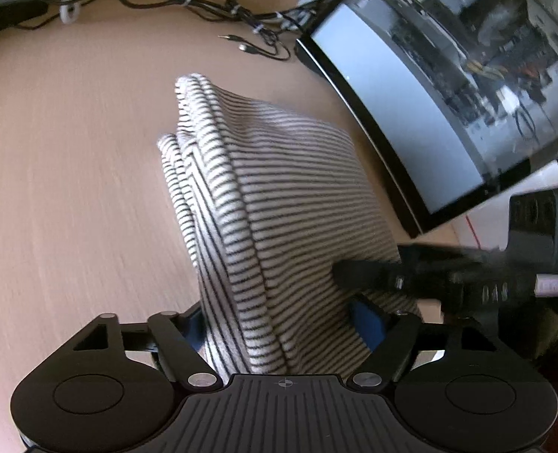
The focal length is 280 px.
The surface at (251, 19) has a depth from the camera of 323 millimetres.
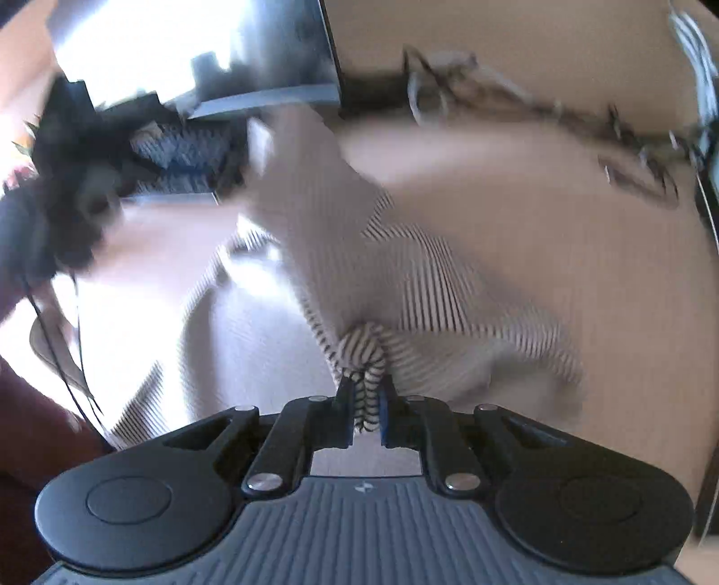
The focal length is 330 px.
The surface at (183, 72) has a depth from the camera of 299 millimetres.
